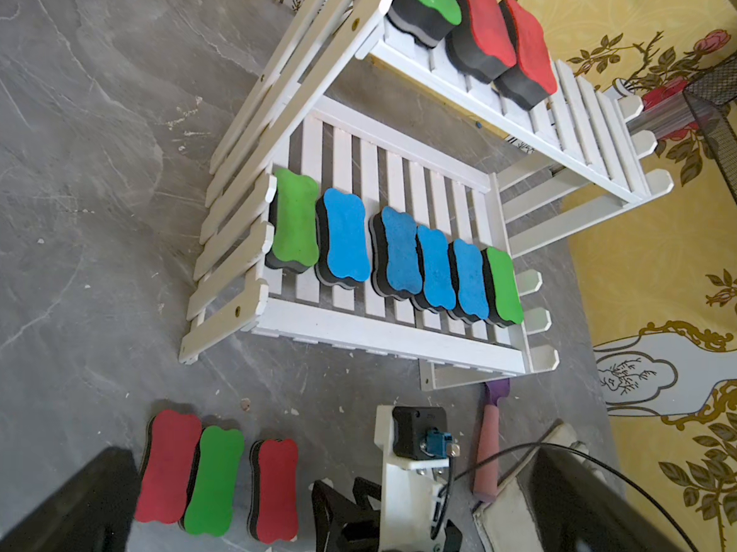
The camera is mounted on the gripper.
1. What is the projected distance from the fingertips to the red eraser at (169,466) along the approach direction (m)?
0.151 metres
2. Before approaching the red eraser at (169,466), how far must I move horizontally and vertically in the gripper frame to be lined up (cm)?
12.2 centimetres left, 20.9 centimetres down
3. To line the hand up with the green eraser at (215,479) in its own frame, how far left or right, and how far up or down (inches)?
3.6 inches left, 9.1 inches down
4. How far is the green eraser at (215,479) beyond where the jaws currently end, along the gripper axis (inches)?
6.1 inches
